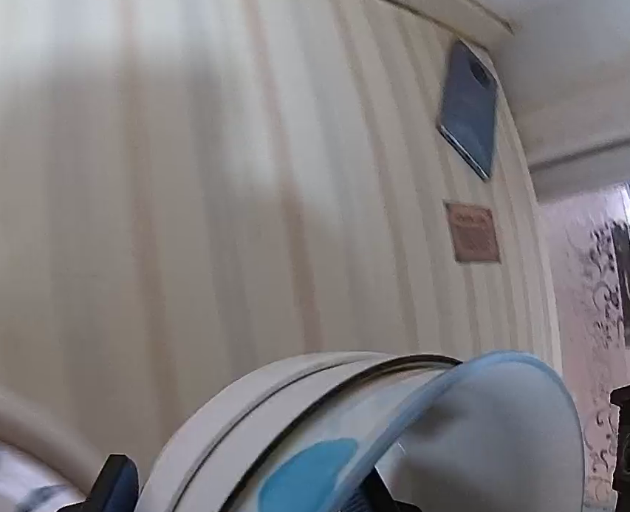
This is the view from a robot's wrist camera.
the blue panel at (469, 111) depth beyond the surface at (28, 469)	28.0 cm
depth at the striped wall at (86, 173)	18.4 cm
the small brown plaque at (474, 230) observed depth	35.8 cm
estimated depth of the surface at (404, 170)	31.7 cm
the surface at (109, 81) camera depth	20.0 cm
